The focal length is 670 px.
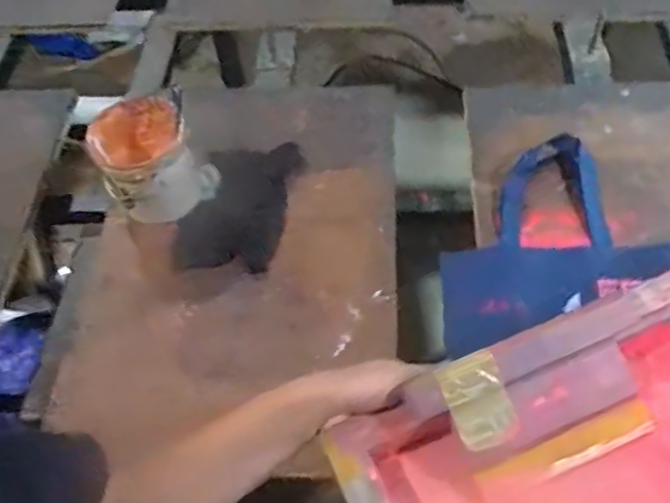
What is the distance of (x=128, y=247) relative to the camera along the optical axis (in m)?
0.914

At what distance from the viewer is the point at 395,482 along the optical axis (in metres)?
0.527

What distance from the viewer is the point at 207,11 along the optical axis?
1420 millimetres

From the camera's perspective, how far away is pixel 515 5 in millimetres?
1255

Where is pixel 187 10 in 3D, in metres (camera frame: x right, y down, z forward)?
(-0.304, -0.496, 1.381)

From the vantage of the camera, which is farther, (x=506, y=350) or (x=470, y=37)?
(x=470, y=37)

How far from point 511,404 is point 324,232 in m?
0.423

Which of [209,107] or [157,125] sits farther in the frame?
[209,107]

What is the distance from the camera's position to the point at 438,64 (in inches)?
96.94

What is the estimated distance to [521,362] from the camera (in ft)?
1.742

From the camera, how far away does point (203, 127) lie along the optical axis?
103.8cm

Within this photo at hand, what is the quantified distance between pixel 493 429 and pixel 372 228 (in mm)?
410

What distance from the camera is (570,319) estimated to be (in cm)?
54.1

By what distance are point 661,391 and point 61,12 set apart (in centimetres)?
133.1

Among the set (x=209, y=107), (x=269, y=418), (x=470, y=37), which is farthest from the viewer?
(x=470, y=37)

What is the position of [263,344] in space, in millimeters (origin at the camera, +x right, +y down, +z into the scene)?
(-86, 112, 809)

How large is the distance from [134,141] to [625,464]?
717 mm

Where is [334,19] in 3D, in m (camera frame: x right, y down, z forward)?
(-0.001, -0.414, 1.202)

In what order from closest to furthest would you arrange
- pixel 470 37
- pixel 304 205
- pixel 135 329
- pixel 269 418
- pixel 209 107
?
pixel 269 418 < pixel 135 329 < pixel 304 205 < pixel 209 107 < pixel 470 37

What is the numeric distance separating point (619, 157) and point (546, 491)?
0.582m

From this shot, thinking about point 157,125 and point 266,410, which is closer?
point 266,410

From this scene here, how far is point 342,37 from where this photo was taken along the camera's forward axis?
226.5cm

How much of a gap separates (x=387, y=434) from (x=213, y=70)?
2.039 m
